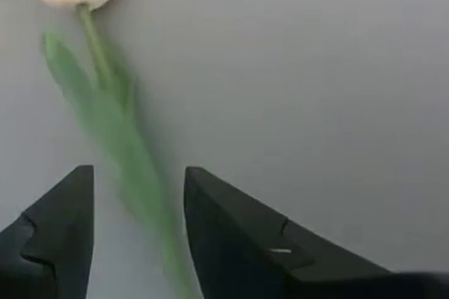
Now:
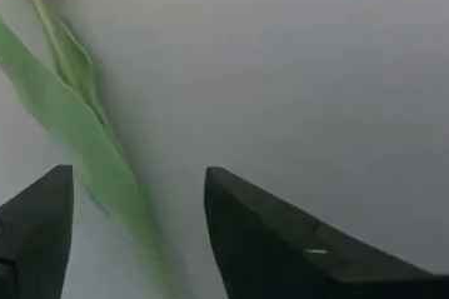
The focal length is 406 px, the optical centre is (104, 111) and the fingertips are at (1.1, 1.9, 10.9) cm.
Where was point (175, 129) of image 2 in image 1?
[198, 141]
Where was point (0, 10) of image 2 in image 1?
[56, 30]
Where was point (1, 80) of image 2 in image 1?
[50, 87]
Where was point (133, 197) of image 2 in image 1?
[156, 199]
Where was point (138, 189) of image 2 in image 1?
[159, 187]
